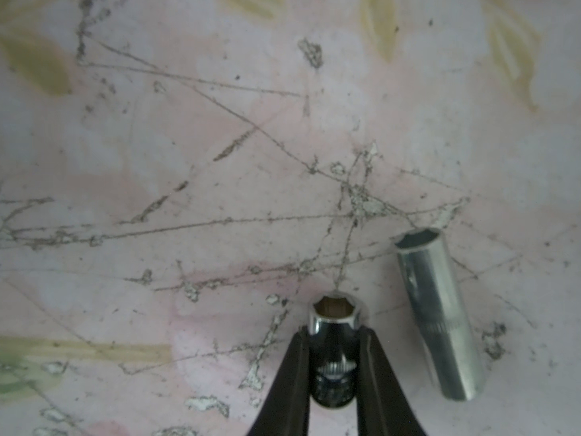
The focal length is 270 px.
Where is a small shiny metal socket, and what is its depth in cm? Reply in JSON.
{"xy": [324, 310], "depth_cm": 8.7}
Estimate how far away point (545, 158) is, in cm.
8.6
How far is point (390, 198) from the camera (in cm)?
9.1
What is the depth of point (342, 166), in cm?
9.1
